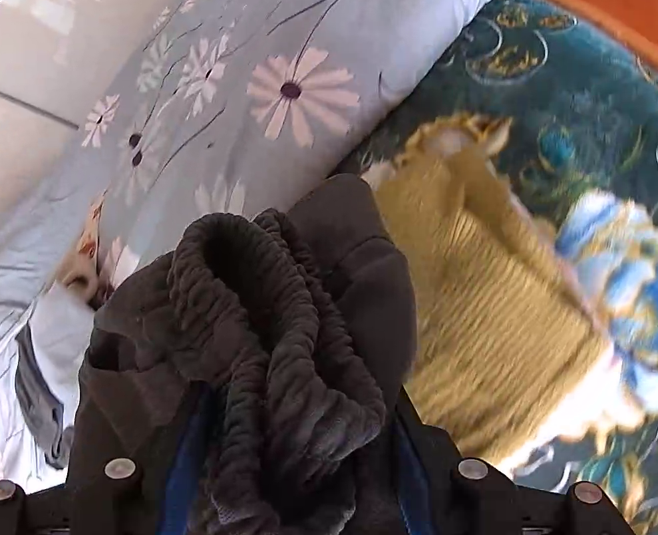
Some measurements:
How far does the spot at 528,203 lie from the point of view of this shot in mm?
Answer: 322 millimeters.
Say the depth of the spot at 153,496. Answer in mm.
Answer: 70 millimeters.
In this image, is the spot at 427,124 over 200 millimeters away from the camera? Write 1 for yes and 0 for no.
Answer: 1
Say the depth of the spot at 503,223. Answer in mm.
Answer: 220 millimeters.
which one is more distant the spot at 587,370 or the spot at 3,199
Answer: The spot at 3,199.
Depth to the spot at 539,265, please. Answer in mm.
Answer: 203 millimeters.
